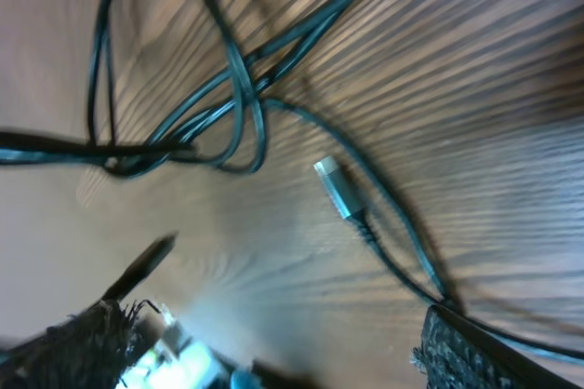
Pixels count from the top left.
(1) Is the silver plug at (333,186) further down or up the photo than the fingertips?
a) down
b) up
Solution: b
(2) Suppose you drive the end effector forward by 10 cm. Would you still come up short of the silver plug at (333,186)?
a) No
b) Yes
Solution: a
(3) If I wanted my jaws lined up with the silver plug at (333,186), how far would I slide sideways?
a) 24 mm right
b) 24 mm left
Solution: a
